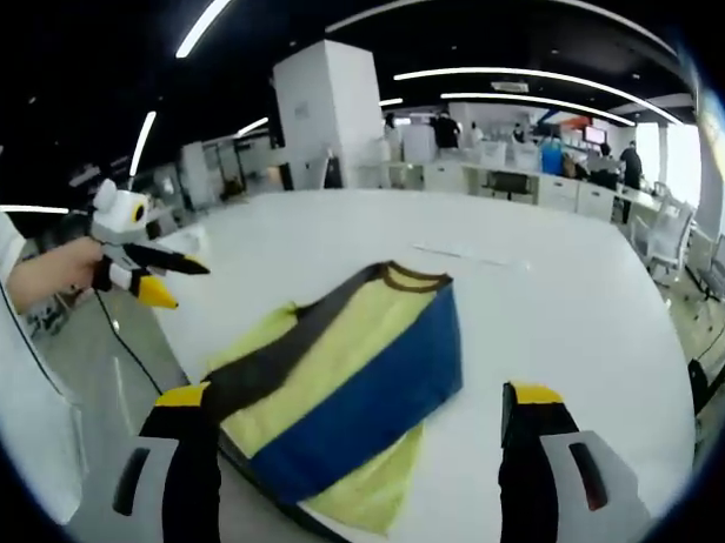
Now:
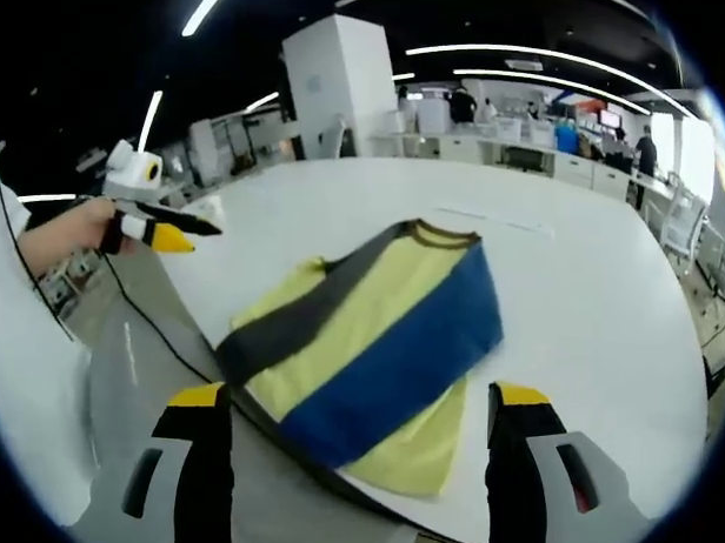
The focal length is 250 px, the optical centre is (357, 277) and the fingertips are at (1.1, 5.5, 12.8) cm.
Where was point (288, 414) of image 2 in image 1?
[258, 452]
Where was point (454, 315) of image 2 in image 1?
[417, 362]
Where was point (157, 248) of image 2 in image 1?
[142, 301]
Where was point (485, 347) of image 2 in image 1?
[442, 396]
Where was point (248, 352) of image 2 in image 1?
[224, 392]
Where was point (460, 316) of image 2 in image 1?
[423, 364]
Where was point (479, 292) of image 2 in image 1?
[444, 338]
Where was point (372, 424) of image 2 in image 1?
[331, 466]
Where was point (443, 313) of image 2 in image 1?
[406, 360]
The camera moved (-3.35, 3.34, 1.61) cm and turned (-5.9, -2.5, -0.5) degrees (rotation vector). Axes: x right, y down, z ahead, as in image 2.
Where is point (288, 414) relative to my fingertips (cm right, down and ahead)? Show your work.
Match in image 1: (258, 452)
Lens distortion: too large to triangulate
Depth by eye ~ 23.1 cm
Right of the camera ~ -7.4 cm
Down from the camera ~ 14.6 cm
Offset = (right, down, depth) - fingertips = (-7.4, 14.6, 23.1) - (1.1, 5.5, 12.8) = (-8.5, 9.1, 10.3) cm
Between the fingers? no
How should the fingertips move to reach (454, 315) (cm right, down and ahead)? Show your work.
Match in image 1: (417, 362)
Lens distortion: too large to triangulate
Depth by eye ~ 29.9 cm
Right of the camera ~ 12.3 cm
Down from the camera ~ 4.8 cm
Offset = (right, down, depth) - fingertips = (12.3, 4.8, 29.9) - (1.1, 5.5, 12.8) = (11.2, -0.7, 17.1) cm
Between the fingers? no
